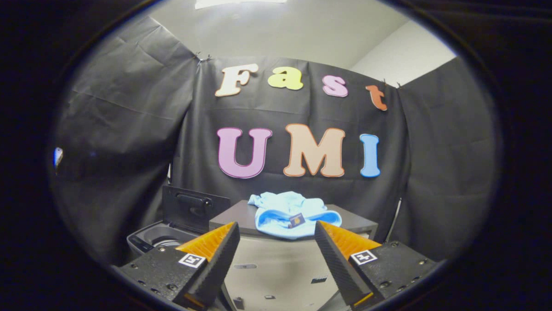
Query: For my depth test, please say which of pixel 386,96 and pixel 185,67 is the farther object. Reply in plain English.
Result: Comparing pixel 386,96 with pixel 185,67, the object at greater depth is pixel 386,96.
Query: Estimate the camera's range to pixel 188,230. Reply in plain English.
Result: From the viewpoint of this photo, pixel 188,230 is 47.2 cm away.
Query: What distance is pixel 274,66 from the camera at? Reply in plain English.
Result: The camera depth at pixel 274,66 is 83.5 cm.
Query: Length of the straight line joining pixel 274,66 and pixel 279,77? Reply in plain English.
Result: Measured point to point, pixel 274,66 and pixel 279,77 are 13.5 cm apart.
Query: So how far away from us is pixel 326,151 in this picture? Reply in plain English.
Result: Looking through the camera, pixel 326,151 is about 73.7 cm away.
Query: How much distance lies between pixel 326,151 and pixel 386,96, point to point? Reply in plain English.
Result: Taking depth into account, pixel 326,151 and pixel 386,96 are 82.1 cm apart.
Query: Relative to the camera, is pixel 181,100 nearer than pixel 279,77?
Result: Yes.
